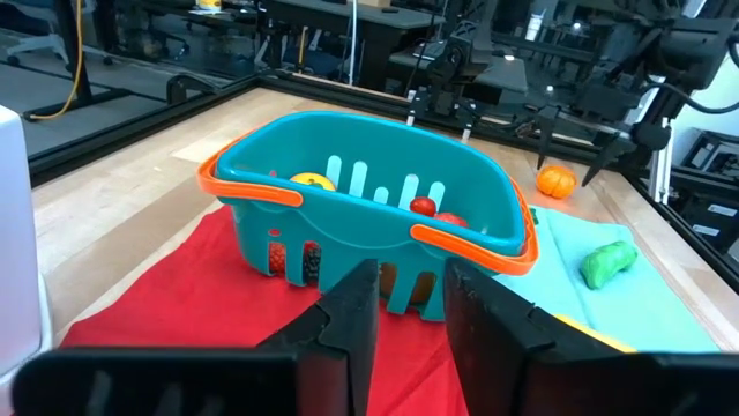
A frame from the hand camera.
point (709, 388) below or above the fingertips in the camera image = below
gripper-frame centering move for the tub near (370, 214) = 0.012m left, 0.022m down
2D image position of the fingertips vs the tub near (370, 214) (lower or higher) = lower
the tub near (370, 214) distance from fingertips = 0.116m
